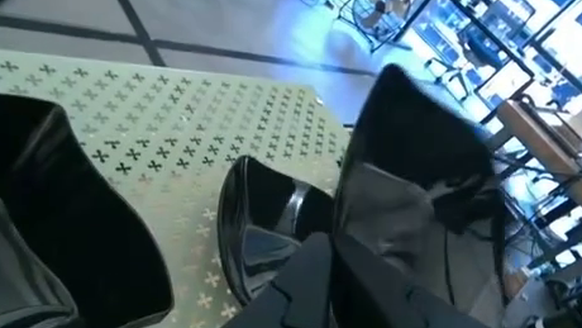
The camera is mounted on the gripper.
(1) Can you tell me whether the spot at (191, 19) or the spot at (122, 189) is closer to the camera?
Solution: The spot at (122, 189).
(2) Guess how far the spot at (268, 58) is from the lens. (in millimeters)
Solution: 2777mm.
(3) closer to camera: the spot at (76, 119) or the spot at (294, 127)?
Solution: The spot at (76, 119).
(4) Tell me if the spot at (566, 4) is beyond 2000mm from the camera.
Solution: Yep.
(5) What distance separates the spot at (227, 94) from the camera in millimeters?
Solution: 283mm.
